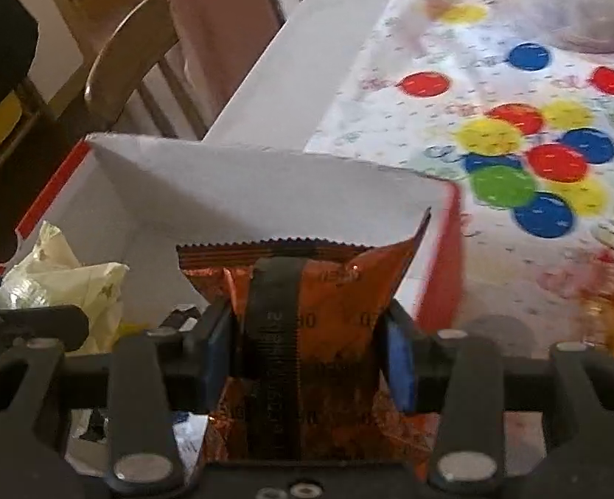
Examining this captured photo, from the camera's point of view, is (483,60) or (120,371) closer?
(120,371)

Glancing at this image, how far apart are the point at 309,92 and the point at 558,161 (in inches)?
9.87

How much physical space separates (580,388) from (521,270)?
0.304 metres

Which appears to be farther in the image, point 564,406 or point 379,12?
point 379,12

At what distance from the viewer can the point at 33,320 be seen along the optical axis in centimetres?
18.4

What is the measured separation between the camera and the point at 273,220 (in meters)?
0.382

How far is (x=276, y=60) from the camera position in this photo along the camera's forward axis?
57.7 centimetres

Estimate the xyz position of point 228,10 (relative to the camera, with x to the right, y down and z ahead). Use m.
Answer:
(-0.117, -0.349, 0.748)

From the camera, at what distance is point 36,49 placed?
181.6 centimetres

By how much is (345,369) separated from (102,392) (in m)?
0.054

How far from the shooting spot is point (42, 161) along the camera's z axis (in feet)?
6.037

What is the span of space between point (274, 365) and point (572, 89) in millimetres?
442

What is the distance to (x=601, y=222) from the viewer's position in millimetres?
362

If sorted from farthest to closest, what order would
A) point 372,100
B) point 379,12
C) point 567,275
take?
point 379,12
point 372,100
point 567,275

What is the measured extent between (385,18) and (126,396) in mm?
545

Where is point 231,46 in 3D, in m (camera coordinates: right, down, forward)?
(-0.114, -0.303, 0.781)

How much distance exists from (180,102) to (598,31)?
1.912 feet

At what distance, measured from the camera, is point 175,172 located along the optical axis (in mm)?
380

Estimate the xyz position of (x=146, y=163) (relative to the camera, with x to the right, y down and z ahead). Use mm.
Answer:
(-117, -60, 384)

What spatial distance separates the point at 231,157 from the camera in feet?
1.132

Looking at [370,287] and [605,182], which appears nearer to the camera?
[370,287]

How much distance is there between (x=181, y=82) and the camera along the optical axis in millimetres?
786

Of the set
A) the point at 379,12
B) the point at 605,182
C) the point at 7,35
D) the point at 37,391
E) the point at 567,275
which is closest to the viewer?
the point at 37,391
